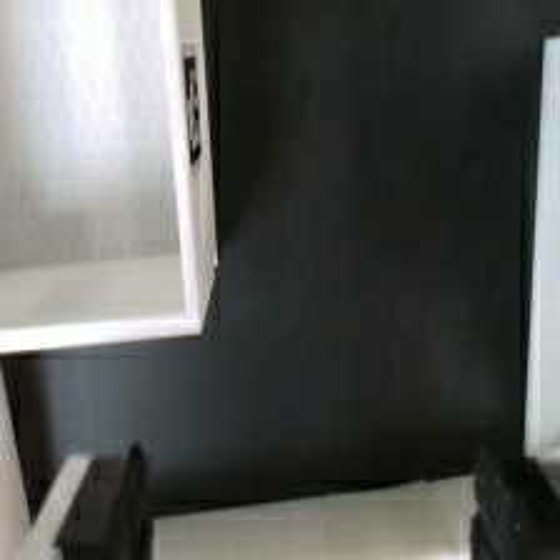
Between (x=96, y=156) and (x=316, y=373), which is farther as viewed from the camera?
(x=316, y=373)

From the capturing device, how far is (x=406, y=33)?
0.161 m

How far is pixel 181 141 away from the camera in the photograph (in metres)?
0.125

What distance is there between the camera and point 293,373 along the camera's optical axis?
189mm

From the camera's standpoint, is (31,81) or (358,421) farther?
(358,421)

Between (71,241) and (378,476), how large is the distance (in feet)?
0.519

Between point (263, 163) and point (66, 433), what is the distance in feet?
0.399

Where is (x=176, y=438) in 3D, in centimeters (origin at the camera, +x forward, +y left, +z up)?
(19.4, 5.3, -4.5)

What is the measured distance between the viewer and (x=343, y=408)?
0.194m

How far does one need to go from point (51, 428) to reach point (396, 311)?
0.551 ft

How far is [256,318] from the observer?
183 millimetres

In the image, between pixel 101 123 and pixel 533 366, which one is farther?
pixel 533 366

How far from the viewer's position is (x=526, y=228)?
0.178m

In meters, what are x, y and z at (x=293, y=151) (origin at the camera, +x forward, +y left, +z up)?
(0.169, -0.004, 0.030)

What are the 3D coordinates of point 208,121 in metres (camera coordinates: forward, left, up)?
(0.165, 0.031, 0.036)

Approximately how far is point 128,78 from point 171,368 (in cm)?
7.5

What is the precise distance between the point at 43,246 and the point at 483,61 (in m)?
0.193

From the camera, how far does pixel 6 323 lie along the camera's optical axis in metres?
0.140

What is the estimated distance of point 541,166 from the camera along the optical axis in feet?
0.567

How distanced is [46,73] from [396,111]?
0.144 metres

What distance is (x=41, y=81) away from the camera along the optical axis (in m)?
0.161
